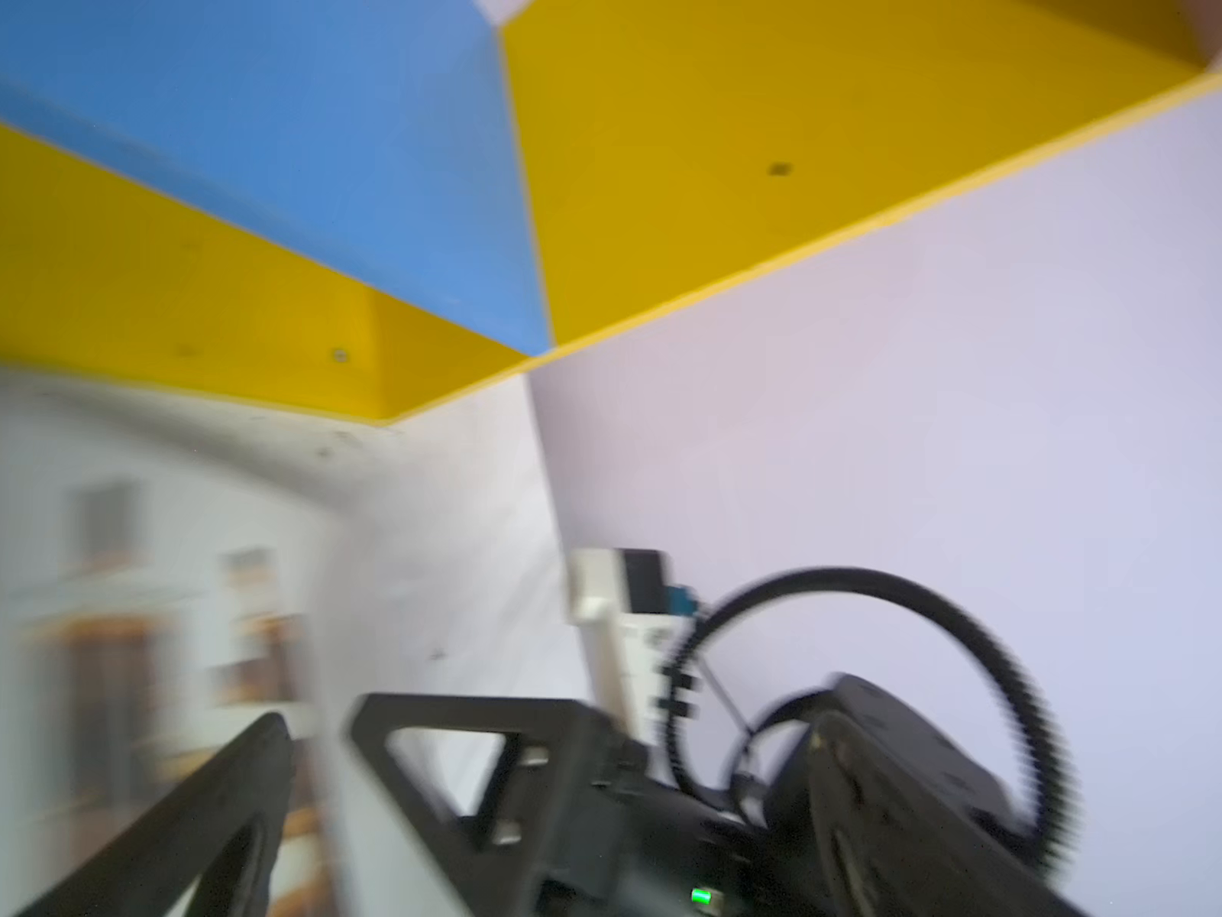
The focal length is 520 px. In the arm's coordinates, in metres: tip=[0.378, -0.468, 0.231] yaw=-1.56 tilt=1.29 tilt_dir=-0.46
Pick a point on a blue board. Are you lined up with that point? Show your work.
Blue board: at (318, 119)
Where the gripper would land if lowered straight down: (53, 781)
Error right in the picture ≈ -0.053 m (as if seen from straight overhead; perspective puts the point's pixel right of the landing spot)
Error up in the picture ≈ 0.188 m
Picture right, in the arm's axes = (cos(yaw), sin(yaw)) = (cos(-1.56), sin(-1.56)) = (0.011, -1.000)
Picture up, in the arm's axes = (-sin(yaw), cos(yaw)) = (1.000, 0.011)
Move = error right × picture right + error up × picture up = -0.053 × (0.011, -1.000) + 0.188 × (1.000, 0.011) = (0.187, 0.055) m
Goal = tip + move = (0.378, -0.468) + (0.187, 0.055) = (0.565, -0.413) m
Length of the move = √(0.187² + 0.055²) = 0.195 m
Lined up (within 0.02 m)? 0.195 ≥ 0.02, so no
